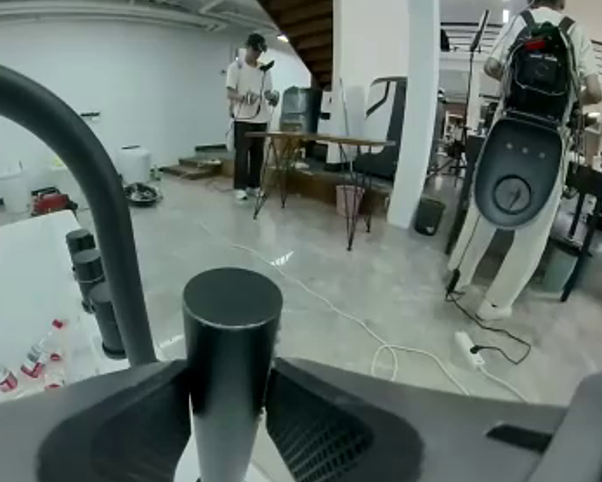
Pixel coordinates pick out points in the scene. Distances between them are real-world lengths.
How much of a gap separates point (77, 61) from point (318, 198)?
3880 mm

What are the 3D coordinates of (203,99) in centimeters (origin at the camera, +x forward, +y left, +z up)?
(427.9, 169.5, 267.6)

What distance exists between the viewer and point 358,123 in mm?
2969

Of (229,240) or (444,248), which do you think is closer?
(229,240)

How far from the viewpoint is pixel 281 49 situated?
179.11 inches

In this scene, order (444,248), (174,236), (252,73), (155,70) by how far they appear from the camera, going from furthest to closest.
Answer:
(155,70)
(252,73)
(444,248)
(174,236)

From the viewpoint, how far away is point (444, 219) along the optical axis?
2.709 m

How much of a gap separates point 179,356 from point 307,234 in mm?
1414

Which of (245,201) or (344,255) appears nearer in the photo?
(344,255)

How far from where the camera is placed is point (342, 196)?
2640mm

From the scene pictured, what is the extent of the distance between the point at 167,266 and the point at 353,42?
116.49 inches

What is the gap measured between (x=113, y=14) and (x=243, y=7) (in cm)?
212.6

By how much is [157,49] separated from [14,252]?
14.651 ft

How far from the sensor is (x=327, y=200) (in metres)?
2.996

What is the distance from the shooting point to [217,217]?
2284 millimetres

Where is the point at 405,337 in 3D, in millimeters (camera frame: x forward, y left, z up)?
(1197, -491, -436)

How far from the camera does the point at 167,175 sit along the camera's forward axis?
3.761 m

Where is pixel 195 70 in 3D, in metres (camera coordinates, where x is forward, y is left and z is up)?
(3.925, 1.744, 3.120)

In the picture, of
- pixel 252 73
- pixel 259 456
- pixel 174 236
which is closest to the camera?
pixel 259 456

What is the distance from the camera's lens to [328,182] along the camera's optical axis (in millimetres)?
2929

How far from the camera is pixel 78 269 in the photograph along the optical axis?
10.59 inches

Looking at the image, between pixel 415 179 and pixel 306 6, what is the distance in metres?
2.974

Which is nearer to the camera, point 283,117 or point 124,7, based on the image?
point 124,7
